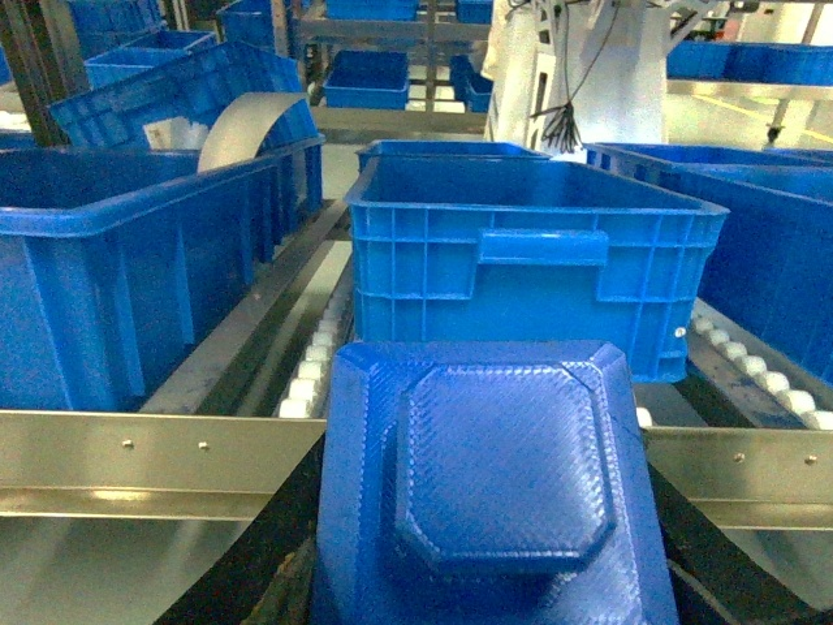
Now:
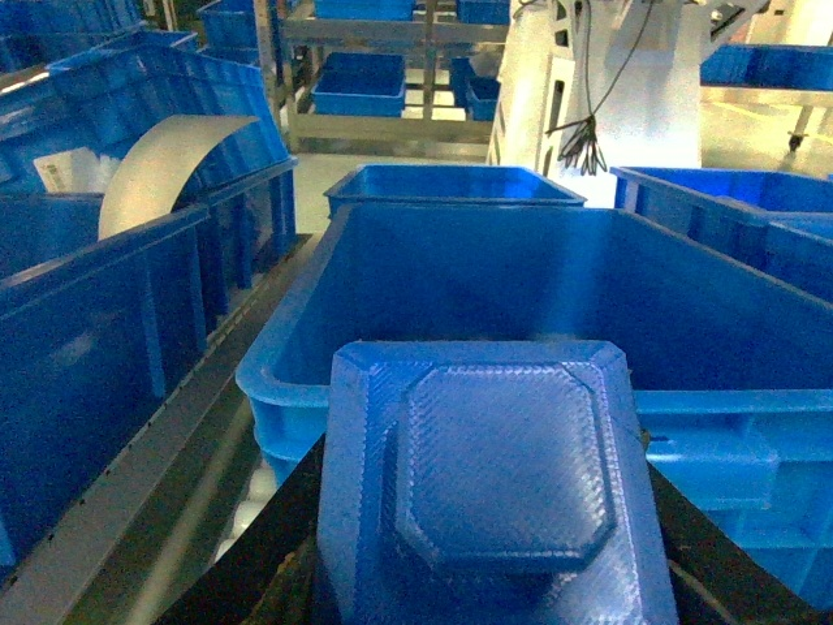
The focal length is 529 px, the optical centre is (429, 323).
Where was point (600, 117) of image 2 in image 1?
[576, 103]
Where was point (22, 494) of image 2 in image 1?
[196, 305]
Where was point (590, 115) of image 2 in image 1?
[568, 101]
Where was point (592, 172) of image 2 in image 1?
[571, 150]
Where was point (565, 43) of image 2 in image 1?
[547, 41]
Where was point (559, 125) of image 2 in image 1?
[542, 110]
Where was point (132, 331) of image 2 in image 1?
[237, 231]
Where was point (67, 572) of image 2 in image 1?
[227, 345]
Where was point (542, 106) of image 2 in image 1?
[528, 94]
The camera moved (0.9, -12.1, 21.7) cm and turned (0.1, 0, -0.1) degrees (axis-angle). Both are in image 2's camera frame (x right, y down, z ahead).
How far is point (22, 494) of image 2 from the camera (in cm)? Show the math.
Same point in image 1: (196, 305)
Lens distortion: small
Corrected for the turn = (196, 305) rotated by (-0.1, 0, 0.1) degrees = (196, 306)
Disparity in y = 306 - 494 = -188 px
Pixels from centre = 306 - 323 = -17 px
Depth = (focal length · move down - pixels from centre · move ahead) / disparity = (529 · (-12.1) - (-17) · 21.7) / (-188) = (-6400.9 - (-368.9)) / (-188) = -6032 / (-188) = 32.1 cm
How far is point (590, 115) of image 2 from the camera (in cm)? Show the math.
Same point in image 1: (568, 101)
Lens distortion: small
Corrected for the turn = (568, 101) rotated by (-0.1, 0, 0.1) degrees = (568, 102)
Disparity in x = 568 - 590 = -22 px
Pixels from centre = 568 - 429 = 139 px
Depth = (focal length · move right - pixels from centre · move ahead) / disparity = (529 · 0.9 - 139 · 21.7) / (-22) = (476.1 - 3016.3) / (-22) = -2540.2 / (-22) = 115.5 cm
